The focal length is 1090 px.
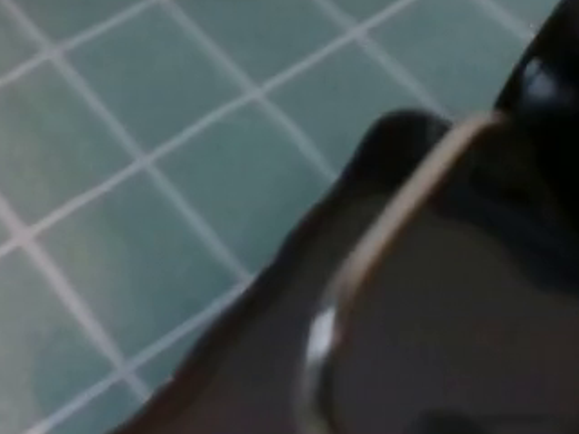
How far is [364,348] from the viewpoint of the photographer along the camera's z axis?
29.2 centimetres

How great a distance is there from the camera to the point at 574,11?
0.174 m

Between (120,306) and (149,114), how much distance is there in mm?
64

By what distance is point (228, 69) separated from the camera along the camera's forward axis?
33.6 cm

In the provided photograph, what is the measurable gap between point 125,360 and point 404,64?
129mm

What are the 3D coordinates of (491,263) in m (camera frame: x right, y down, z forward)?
(0.055, 0.013, 0.305)

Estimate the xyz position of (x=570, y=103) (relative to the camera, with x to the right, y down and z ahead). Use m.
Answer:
(0.044, -0.018, 0.173)

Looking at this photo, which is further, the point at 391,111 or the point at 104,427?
the point at 391,111

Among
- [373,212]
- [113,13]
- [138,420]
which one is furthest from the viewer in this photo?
[113,13]

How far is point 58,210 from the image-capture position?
306 mm

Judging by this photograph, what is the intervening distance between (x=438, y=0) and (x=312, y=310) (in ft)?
0.393

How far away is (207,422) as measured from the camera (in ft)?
0.910

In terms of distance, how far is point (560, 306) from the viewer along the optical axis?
30.0 cm

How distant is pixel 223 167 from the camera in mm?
318

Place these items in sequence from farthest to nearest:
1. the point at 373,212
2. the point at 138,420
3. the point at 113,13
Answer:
the point at 113,13 → the point at 373,212 → the point at 138,420

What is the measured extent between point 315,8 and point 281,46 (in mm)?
20

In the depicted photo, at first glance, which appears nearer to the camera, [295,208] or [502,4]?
[295,208]

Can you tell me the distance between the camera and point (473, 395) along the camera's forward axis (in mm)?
287

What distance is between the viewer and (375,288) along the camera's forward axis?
0.987 feet

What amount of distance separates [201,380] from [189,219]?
0.050 metres

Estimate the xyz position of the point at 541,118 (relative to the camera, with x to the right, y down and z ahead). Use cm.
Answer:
(4.0, -1.6, 17.5)

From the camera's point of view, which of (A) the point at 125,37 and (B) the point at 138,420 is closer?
(B) the point at 138,420

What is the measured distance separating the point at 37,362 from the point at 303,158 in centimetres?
9.7
